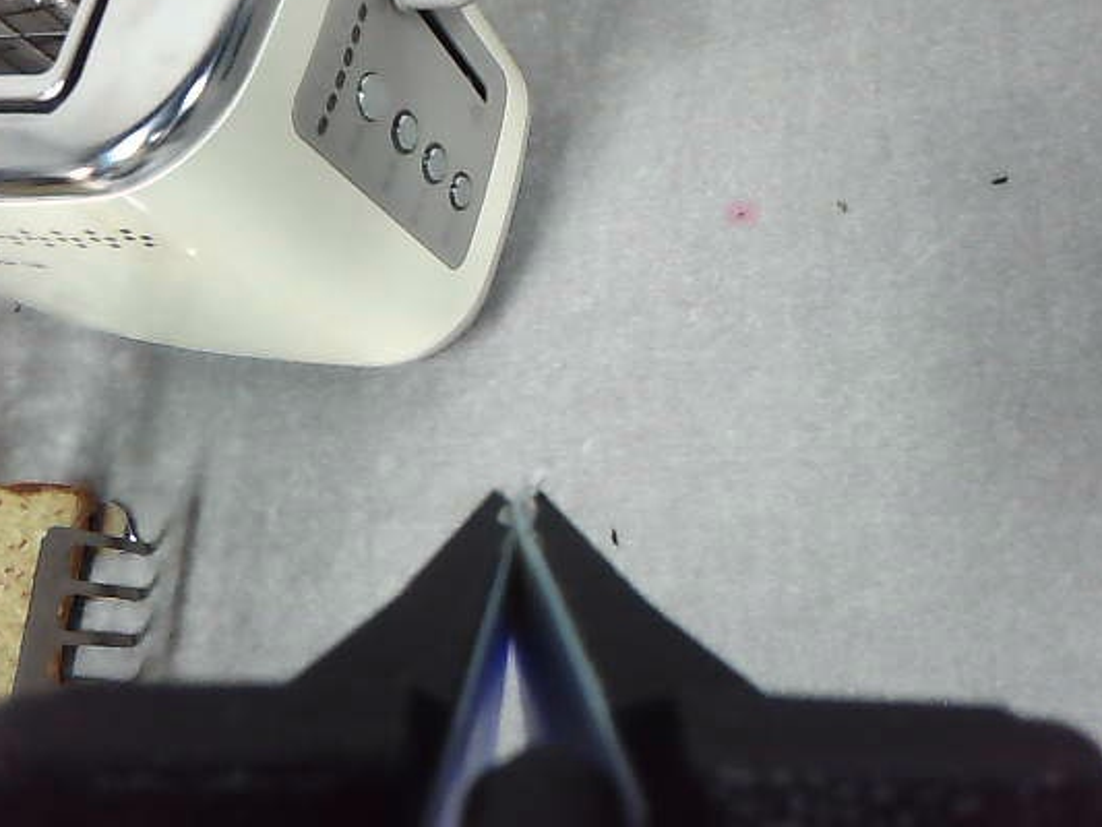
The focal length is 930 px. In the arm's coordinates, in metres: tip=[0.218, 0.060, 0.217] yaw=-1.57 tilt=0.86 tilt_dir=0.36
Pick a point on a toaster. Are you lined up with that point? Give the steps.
Toaster: at (193, 98)
Going straight down, the gripper lands at: (758, 641)
Error right in the image ≈ -0.097 m
Error up in the image ≈ 0.113 m
Image right, in the arm's axes = (cos(yaw), sin(yaw)) = (cos(-1.57), sin(-1.57)) = (0.001, -1.000)
Image up, in the arm's axes = (-sin(yaw), cos(yaw)) = (1.000, 0.001)
Move = error right × image right + error up × image up = -0.097 × (0.001, -1.000) + 0.113 × (1.000, 0.001) = (0.113, 0.097) m
Target = tip + move = (0.218, 0.060) + (0.113, 0.097) = (0.331, 0.157) m
Length of the move = √(0.113² + 0.097²) = 0.149 m
Lined up (within 0.02 m)? 0.149 ≥ 0.02, so no
